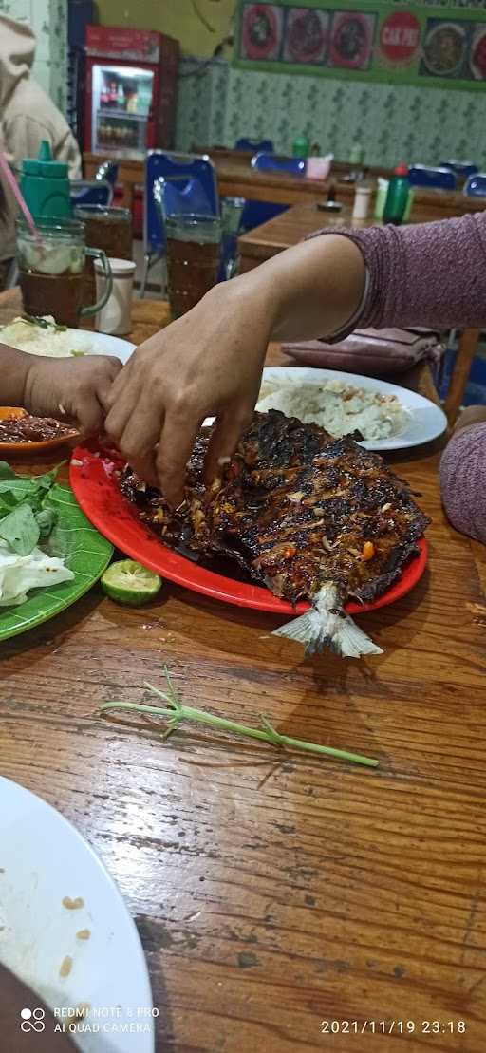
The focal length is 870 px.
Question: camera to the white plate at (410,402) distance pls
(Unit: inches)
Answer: about 39 inches

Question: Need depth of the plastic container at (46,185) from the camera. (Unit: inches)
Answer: about 45 inches

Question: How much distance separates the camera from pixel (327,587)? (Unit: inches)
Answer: about 25 inches

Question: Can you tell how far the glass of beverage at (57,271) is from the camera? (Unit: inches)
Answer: about 41 inches

